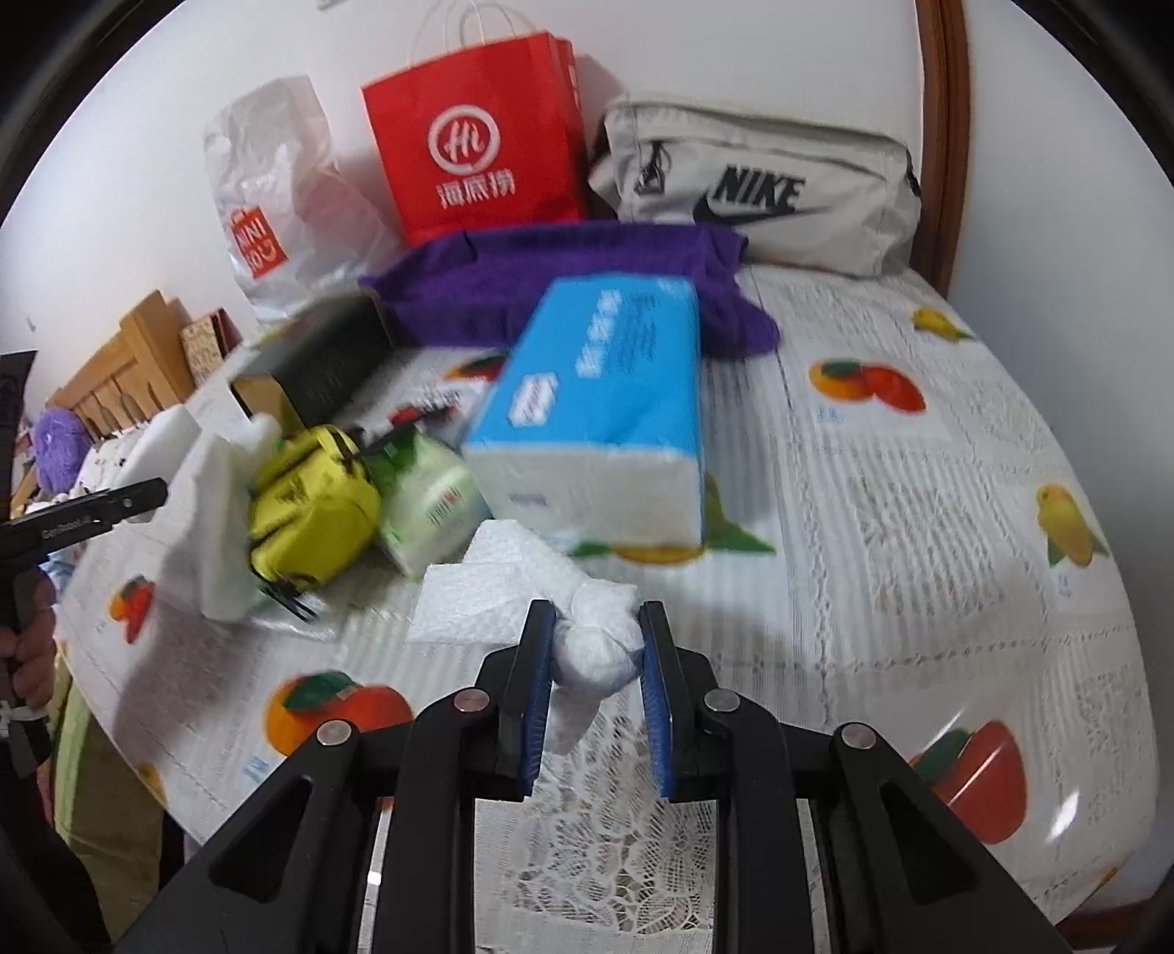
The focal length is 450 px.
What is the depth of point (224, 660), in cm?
16.4
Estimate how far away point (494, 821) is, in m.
0.120
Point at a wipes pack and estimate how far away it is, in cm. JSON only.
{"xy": [585, 445], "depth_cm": 15.3}
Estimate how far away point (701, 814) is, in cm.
11.5
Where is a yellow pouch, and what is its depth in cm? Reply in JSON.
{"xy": [315, 501], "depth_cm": 15.4}
